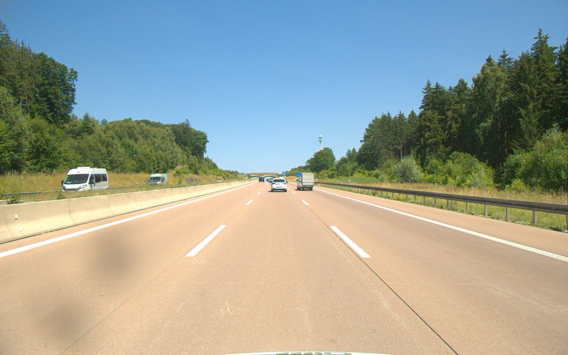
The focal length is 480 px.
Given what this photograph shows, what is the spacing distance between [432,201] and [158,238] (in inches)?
816

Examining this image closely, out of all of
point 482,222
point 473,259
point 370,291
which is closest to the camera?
point 370,291

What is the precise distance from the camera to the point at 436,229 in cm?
1446

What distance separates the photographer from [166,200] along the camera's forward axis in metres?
27.2

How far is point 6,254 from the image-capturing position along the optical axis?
30.8 feet

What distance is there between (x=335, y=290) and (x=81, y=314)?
3.18m

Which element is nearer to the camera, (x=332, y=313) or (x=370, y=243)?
(x=332, y=313)

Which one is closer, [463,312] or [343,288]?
[463,312]

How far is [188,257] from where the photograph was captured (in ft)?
29.8

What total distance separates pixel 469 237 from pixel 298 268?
6.27 meters

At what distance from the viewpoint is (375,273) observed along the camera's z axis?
25.1ft

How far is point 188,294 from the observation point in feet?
20.7

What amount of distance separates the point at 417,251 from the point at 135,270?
18.4ft

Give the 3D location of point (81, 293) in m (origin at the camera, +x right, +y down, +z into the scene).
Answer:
(-2.76, 1.51, 6.35)

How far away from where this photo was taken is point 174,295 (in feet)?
20.5

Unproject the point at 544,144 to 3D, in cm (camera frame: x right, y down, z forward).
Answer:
(2441, -271, 4555)

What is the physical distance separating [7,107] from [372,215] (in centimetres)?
6035

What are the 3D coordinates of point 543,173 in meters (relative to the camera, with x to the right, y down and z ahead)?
(21.25, -0.11, 39.82)

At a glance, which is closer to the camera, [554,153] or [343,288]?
[343,288]

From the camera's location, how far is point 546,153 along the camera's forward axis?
4014cm

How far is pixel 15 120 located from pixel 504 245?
218 ft

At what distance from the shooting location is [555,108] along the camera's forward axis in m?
78.1

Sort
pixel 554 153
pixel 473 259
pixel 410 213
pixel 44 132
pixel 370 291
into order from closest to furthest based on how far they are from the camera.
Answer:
pixel 370 291
pixel 473 259
pixel 410 213
pixel 554 153
pixel 44 132
